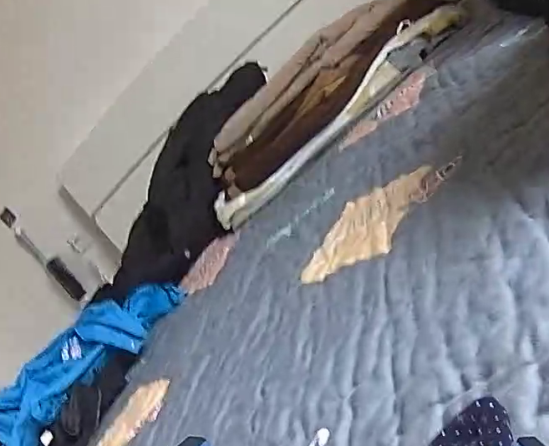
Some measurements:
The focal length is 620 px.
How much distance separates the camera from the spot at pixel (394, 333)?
50.3 centimeters or so.
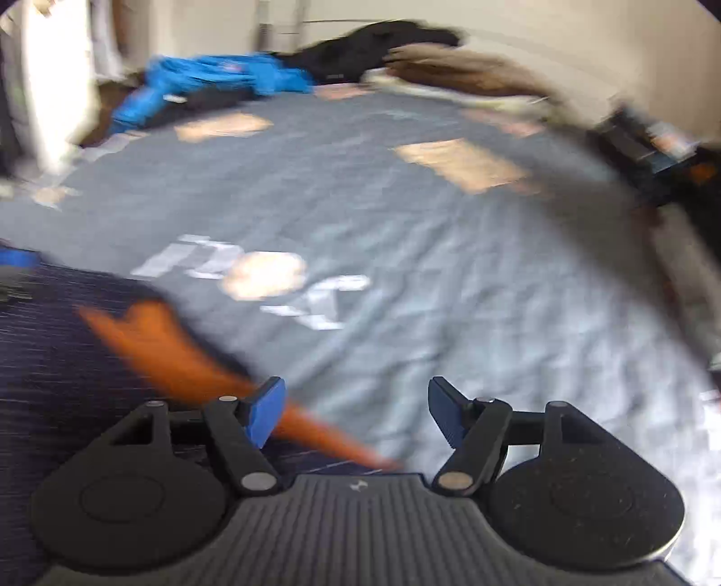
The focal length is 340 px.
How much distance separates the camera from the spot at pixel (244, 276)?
26.9 centimeters or so.
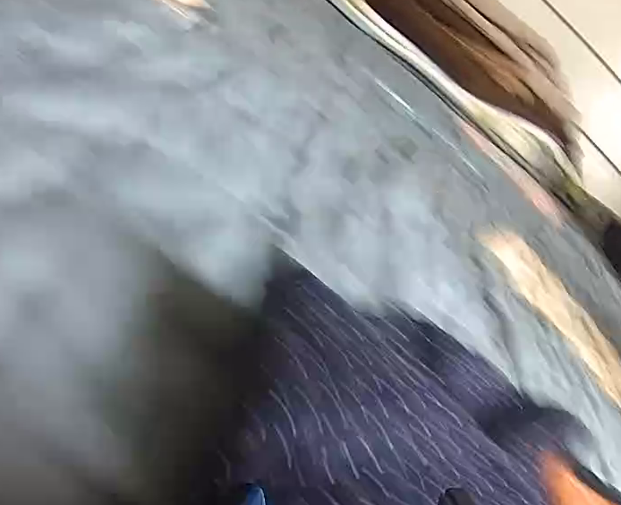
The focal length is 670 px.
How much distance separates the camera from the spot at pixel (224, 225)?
24.7 centimeters or so.
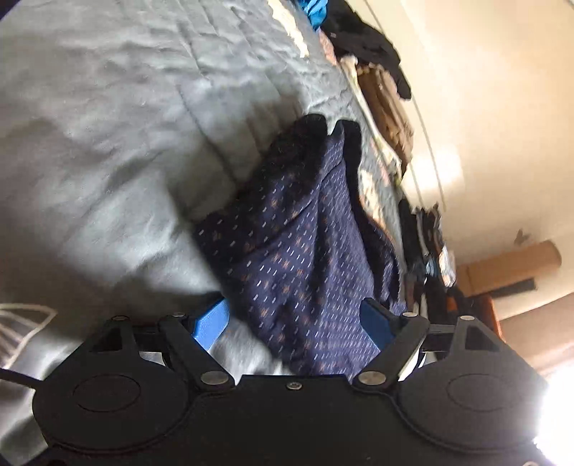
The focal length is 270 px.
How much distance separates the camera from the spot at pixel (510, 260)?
159.5 centimeters or so.
